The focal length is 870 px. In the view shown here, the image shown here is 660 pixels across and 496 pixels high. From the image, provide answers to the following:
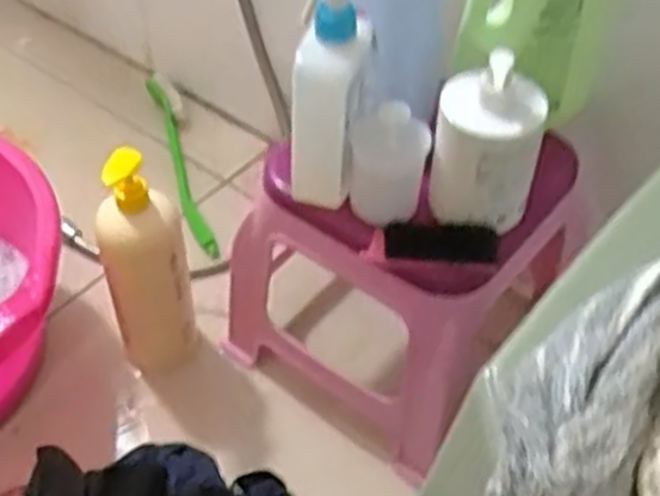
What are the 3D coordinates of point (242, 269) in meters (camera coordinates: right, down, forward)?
(-0.088, 0.022, 0.873)

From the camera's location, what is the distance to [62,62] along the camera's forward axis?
54.13 inches

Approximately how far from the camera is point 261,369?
3.134 feet

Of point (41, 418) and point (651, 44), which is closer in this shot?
point (651, 44)

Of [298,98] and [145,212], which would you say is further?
[145,212]

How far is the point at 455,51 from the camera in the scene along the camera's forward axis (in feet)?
2.468

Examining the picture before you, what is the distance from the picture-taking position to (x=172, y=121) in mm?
1227

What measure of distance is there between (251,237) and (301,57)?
0.779 feet

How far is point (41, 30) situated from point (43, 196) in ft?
2.091

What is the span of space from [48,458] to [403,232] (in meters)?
0.350

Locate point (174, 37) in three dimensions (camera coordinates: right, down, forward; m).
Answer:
(-0.223, -0.302, 1.267)

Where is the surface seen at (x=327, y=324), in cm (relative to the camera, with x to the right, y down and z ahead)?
(-0.3, 9.2, 103.0)

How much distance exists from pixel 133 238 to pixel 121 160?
0.261 feet

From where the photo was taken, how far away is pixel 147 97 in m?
1.295

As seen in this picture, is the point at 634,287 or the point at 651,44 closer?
the point at 634,287

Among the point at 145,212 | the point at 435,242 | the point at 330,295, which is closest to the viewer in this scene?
the point at 435,242

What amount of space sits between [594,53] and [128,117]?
76.5 centimetres

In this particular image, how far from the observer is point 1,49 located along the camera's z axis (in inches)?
55.44

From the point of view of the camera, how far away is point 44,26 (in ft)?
4.551

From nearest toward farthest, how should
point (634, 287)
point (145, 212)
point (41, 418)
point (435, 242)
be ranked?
1. point (634, 287)
2. point (435, 242)
3. point (145, 212)
4. point (41, 418)

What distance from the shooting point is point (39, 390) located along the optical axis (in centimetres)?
95.3

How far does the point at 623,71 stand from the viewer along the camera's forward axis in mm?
787

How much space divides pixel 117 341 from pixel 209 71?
48.7 centimetres
